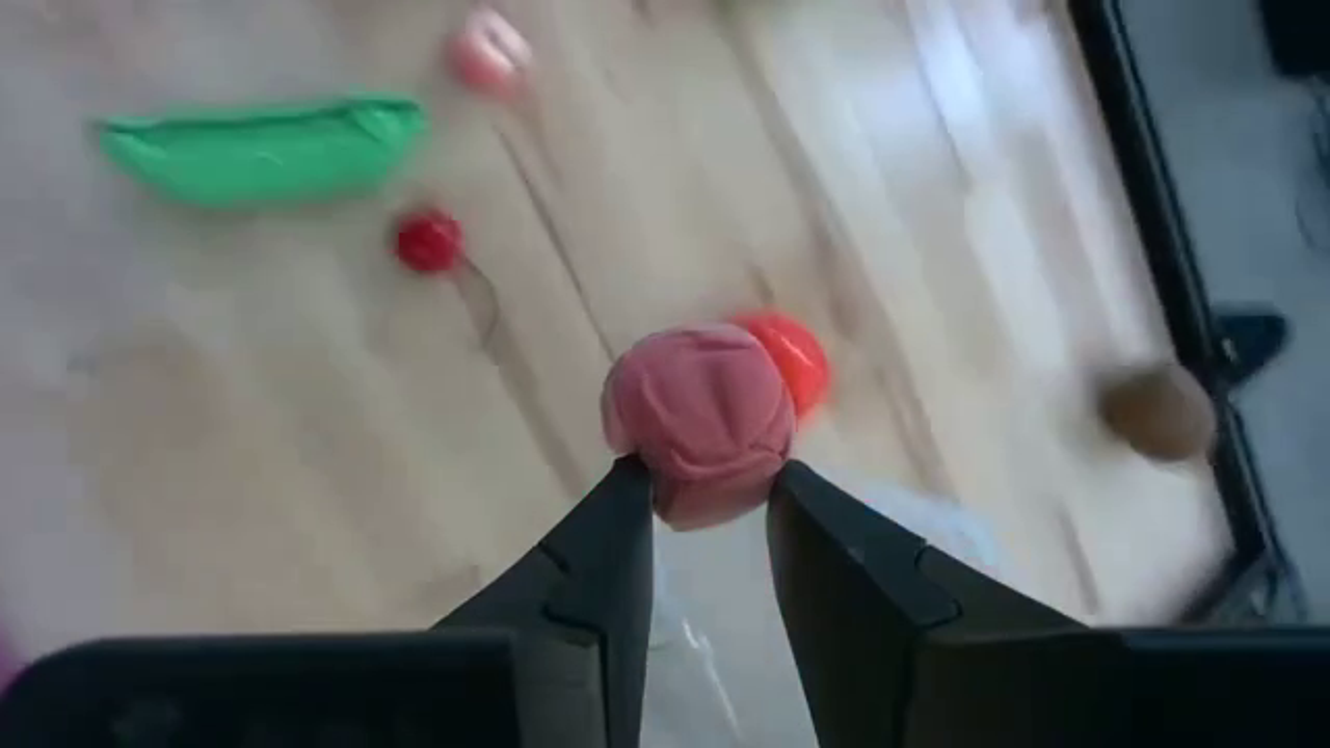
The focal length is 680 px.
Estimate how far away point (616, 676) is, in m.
0.061
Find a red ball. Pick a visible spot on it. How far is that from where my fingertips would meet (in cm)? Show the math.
Where the fingertips would meet: pixel (729, 490), depth ≈ 10.9 cm
Red ball: pixel (427, 227), depth ≈ 24.7 cm
Ahead = object depth - fingertip depth = 24.7 - 10.9 = 13.8 cm
Right of the fingertips ≈ -9.7 cm
Down from the fingertips ≈ -7.3 cm
Total distance = sqrt(ahead^2 + right^2 + down^2) = sqrt(13.8^2 + (-9.7)^2 + (-7.3)^2) = 18.4 cm
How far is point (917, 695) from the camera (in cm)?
6.1
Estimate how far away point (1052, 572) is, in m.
0.403
